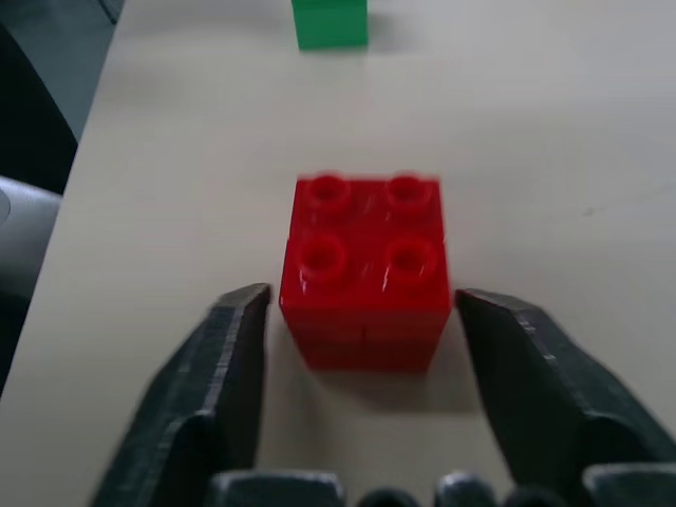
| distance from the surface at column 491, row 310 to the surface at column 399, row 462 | 4.0 cm. |
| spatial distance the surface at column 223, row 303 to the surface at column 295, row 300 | 1.7 cm. |
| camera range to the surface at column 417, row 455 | 9.4 cm. |
